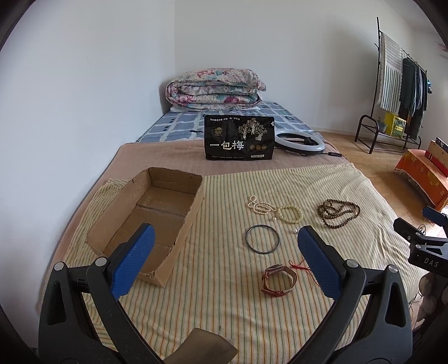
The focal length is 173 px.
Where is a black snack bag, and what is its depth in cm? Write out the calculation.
Location: (239, 137)
Edges: (203, 137), (274, 137)
Size in pixels = 274 − 203 = 71 px
Physical size ≈ 23.5 cm
Distance from the camera = focal length × physical size / size in pixels = 173 × 23.5 / 71 = 57.3 cm
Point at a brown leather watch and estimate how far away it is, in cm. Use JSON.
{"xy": [278, 280], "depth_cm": 25.1}
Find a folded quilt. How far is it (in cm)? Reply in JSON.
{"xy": [213, 90], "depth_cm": 115.2}
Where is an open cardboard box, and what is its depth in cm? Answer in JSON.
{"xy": [157, 216], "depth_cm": 36.5}
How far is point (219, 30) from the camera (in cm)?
120.4
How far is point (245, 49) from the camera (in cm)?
133.8
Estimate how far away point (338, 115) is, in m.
1.711
